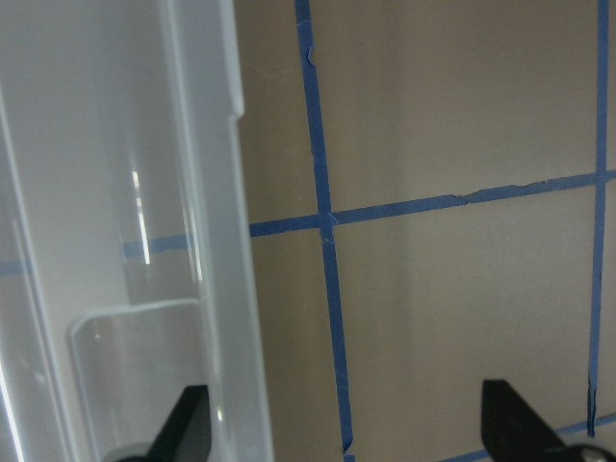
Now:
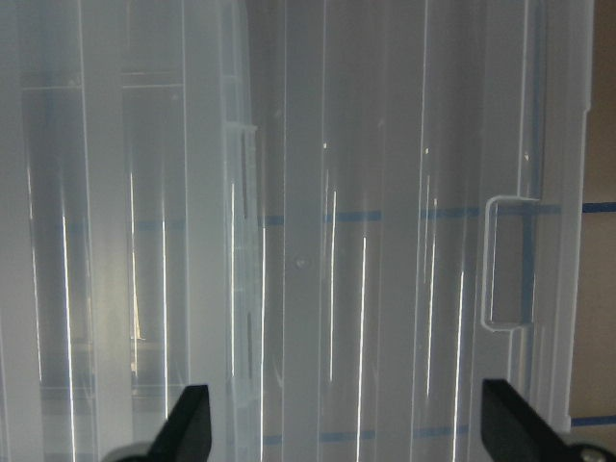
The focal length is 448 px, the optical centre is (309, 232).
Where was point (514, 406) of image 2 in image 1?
on the gripper
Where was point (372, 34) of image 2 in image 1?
out of view
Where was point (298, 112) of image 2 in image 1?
out of view
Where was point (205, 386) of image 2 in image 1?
on the gripper
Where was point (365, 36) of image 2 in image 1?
out of view
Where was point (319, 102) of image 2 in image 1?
out of view
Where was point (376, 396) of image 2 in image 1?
out of view
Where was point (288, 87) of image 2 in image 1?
out of view
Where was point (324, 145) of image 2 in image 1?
out of view
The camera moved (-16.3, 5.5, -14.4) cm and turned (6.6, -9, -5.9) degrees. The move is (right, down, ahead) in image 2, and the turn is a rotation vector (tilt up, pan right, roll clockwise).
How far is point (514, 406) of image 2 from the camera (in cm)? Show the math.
Match in image 1: it moves with the camera, so can't triangulate
Depth ≈ 12.7 cm
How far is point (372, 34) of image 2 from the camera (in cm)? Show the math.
Match in image 1: out of view, so can't triangulate
Depth ≈ 44.0 cm
